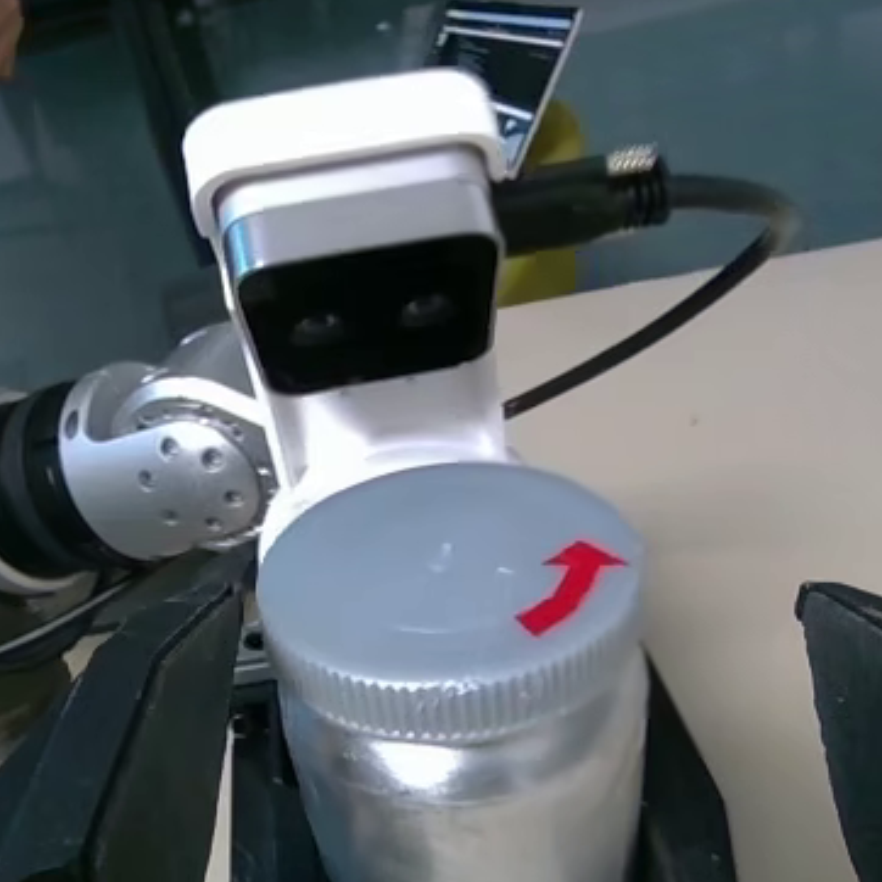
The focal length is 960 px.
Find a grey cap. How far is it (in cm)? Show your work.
Pixel: (444, 600)
Endpoints: (259, 603), (637, 603)
Span in the image = 637 - 259 = 378 px
Real span ~ 4.8 cm
Distance from the camera = focal length * real span / span in the image = 960 * 4.8 / 378 = 12.2 cm
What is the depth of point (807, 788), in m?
0.310
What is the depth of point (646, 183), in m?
0.185
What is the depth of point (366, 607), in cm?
11.9
